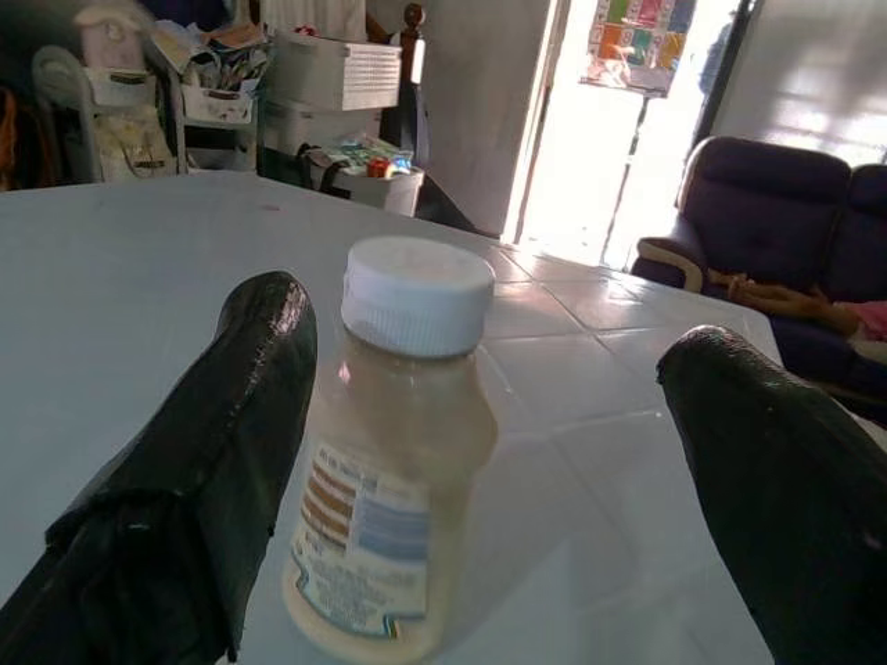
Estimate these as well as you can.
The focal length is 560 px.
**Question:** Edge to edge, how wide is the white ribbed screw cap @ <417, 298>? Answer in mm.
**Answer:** 37 mm

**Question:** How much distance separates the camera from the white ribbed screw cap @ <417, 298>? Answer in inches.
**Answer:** 5.4 in

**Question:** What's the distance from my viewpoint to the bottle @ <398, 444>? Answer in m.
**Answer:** 0.149 m

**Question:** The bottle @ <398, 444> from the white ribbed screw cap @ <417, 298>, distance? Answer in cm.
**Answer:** 4.0 cm

